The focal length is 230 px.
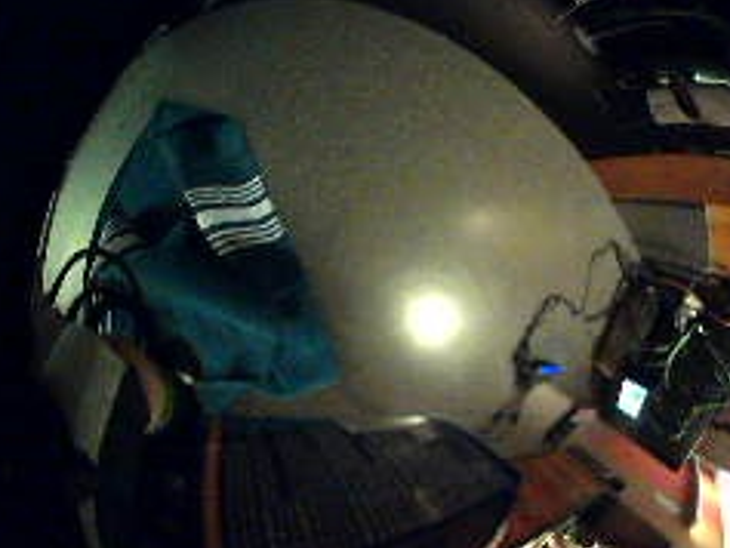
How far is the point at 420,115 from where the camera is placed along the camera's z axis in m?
0.27

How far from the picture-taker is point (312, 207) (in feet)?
0.88

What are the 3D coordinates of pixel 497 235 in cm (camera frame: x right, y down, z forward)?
(20.4, -6.8, 33.2)

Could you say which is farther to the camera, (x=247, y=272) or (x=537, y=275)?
(x=537, y=275)

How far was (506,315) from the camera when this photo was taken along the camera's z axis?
1.174 ft

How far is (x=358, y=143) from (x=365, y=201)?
7.2cm

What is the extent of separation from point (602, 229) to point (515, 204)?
0.38 metres

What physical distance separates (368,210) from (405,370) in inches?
9.25

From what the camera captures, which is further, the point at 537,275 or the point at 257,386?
the point at 537,275

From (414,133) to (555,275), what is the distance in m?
0.39

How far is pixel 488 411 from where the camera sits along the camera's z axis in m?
0.38

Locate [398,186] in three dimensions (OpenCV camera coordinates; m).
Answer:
(0.039, -0.112, 0.288)

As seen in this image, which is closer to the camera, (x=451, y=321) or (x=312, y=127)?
(x=312, y=127)

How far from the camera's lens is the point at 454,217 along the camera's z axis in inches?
12.17

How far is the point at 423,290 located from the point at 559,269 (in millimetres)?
328

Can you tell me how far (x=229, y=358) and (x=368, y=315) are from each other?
0.18 m

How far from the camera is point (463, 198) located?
30.7cm

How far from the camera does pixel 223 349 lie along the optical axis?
244mm

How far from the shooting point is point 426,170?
0.951 feet

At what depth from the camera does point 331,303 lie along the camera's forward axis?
0.29 metres

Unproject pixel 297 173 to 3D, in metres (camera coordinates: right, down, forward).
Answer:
(-0.078, -0.115, 0.258)
